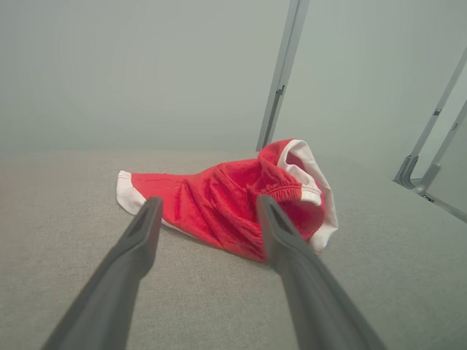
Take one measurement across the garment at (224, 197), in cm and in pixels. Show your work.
Actual size ≈ 11.8 cm
Opposite edges: (218, 163), (236, 255)
Size in pixels = √((236 - 218)² + (255 - 163)²) = 94 px
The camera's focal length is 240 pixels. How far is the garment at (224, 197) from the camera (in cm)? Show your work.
Distance from the camera = focal length · actual size / size in pixels = 240 · 11.8 / 94 = 30.1 cm
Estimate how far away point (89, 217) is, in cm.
28.9
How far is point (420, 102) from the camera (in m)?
1.15
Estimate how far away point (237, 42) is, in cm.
74.4
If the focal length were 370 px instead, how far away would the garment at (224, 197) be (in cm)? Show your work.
Distance from the camera = focal length · actual size / size in pixels = 370 · 11.8 / 94 = 46.4 cm
